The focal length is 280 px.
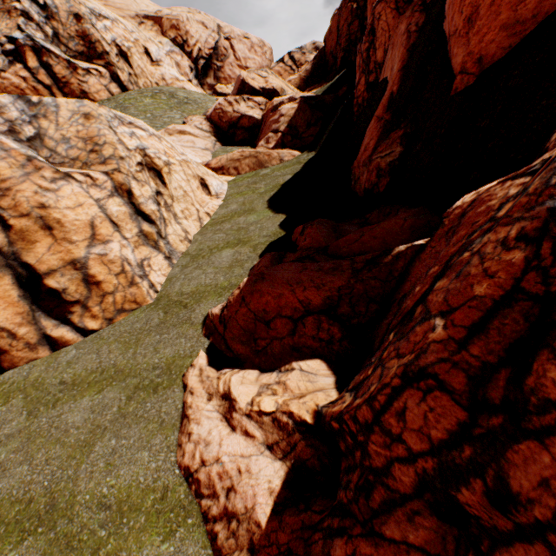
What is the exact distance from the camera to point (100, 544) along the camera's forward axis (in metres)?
4.88

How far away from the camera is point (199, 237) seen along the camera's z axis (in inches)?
537

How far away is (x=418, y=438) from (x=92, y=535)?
603 cm

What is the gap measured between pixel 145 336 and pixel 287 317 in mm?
4920

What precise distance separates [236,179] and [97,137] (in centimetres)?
962

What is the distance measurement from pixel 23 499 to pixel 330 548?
21.6 feet

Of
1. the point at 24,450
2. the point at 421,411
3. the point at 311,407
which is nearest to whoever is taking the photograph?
the point at 421,411

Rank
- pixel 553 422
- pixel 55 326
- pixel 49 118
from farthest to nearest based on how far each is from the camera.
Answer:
pixel 49 118 > pixel 55 326 > pixel 553 422

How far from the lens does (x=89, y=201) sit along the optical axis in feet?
33.1

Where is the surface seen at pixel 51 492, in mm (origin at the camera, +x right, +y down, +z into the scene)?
(-4690, 4438, 5762)

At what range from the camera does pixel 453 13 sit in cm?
732

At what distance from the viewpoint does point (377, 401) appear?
3.31m

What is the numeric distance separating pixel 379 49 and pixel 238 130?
1860 centimetres

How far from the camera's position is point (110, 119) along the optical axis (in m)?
12.0

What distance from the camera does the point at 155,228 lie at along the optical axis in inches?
457

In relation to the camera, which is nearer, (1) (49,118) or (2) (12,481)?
(2) (12,481)

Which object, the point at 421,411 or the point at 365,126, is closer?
the point at 421,411

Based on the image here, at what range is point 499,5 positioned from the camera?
20.5ft

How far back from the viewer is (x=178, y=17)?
56.8 m

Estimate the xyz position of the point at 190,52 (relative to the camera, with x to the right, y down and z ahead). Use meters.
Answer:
(-18.63, -48.10, 59.31)

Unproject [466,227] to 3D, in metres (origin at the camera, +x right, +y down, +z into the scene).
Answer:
(2.83, -0.76, 4.16)

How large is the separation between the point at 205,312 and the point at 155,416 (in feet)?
11.0

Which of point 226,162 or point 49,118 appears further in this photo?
point 226,162
